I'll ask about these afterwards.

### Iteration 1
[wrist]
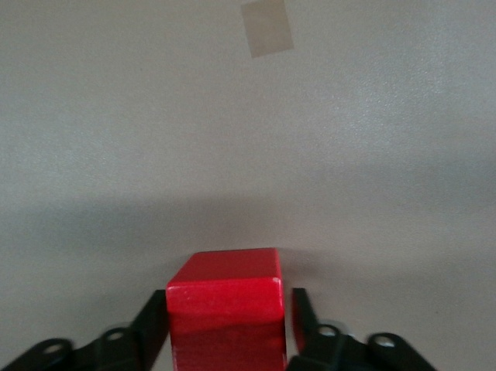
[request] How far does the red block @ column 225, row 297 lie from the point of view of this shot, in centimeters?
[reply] 12.8 cm
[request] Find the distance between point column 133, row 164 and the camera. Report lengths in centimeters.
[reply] 17.0 cm
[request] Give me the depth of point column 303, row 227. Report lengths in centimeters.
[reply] 16.9 cm

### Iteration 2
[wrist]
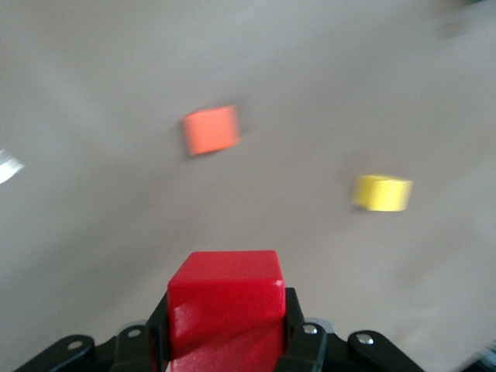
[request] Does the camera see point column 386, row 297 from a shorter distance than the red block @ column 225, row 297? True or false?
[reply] false
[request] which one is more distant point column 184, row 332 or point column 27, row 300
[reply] point column 27, row 300
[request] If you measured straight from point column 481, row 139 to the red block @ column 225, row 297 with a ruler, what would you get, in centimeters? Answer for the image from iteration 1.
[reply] 15.9 cm
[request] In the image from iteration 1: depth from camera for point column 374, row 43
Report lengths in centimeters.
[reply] 16.1 cm
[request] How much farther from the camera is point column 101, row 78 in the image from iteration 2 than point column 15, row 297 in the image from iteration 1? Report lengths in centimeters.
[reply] 19.8 cm
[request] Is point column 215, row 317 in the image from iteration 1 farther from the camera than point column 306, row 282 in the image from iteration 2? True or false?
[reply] false
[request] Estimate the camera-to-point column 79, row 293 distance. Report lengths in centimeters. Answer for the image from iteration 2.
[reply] 42.3 cm
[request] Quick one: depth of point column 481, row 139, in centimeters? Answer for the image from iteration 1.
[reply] 16.2 cm
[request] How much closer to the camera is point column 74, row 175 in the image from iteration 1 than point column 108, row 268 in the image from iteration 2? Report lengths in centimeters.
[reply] 25.7 cm
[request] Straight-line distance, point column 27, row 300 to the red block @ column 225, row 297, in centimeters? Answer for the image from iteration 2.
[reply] 41.8 cm
